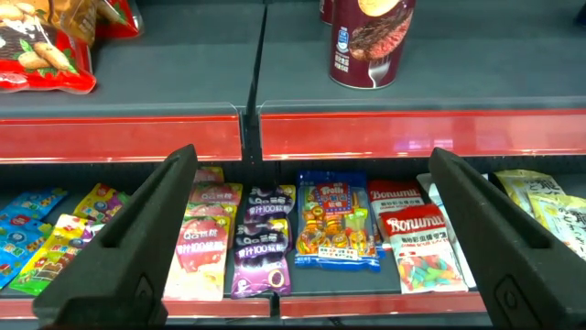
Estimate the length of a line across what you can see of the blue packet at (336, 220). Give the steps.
Actual size ≈ 15.6 cm
Edge pixels: (300, 219), (373, 222)
Size in pixels = √((373 - 300)² + (222 - 219)²) = 73 px
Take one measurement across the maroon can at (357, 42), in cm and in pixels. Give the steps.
Actual size ≈ 6.0 cm
Edge pixels: (332, 41), (402, 45)
Size in pixels = √((402 - 332)² + (45 - 41)²) = 70 px
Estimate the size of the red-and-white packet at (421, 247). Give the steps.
Actual size ≈ 16.9 cm
Edge pixels: (411, 207), (434, 291)
Size in pixels = √((434 - 411)² + (291 - 207)²) = 87 px
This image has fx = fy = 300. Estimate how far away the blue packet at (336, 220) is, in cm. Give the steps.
Depth = focal length × actual size / size in pixels = 300 × 15.6 / 73 = 64.1 cm
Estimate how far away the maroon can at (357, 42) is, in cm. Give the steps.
Depth = focal length × actual size / size in pixels = 300 × 6.0 / 70 = 25.7 cm
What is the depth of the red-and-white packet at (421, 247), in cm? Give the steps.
Depth = focal length × actual size / size in pixels = 300 × 16.9 / 87 = 58.3 cm
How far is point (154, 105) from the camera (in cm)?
26.6
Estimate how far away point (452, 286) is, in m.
0.566
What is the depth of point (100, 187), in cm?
74.9
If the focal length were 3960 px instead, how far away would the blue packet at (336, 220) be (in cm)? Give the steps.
Depth = focal length × actual size / size in pixels = 3960 × 15.6 / 73 = 846.2 cm
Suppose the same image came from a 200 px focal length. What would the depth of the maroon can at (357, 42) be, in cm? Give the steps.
Depth = focal length × actual size / size in pixels = 200 × 6.0 / 70 = 17.1 cm
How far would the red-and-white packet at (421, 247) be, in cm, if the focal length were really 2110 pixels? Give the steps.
Depth = focal length × actual size / size in pixels = 2110 × 16.9 / 87 = 409.9 cm
